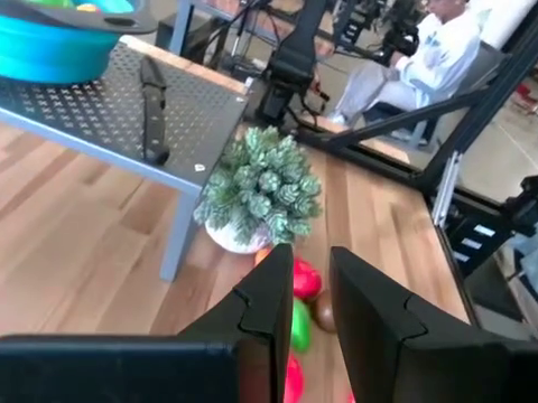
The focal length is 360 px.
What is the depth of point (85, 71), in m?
0.325
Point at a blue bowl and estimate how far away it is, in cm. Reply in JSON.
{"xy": [53, 52], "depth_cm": 28.5}
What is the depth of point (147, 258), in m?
0.391
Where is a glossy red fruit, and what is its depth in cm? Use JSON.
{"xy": [306, 275], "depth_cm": 42.3}
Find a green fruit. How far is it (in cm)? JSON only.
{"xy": [302, 318], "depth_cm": 37.9}
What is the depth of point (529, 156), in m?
4.675
